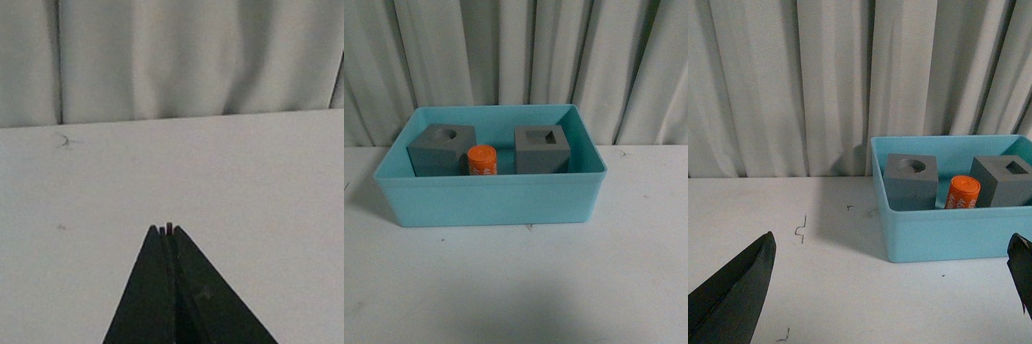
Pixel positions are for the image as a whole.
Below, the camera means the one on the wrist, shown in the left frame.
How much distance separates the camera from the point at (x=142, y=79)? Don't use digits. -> sixty-two centimetres
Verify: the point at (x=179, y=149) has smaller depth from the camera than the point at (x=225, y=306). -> no
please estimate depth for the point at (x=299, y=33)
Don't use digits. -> sixty-one centimetres
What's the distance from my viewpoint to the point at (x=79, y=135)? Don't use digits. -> sixty-two centimetres
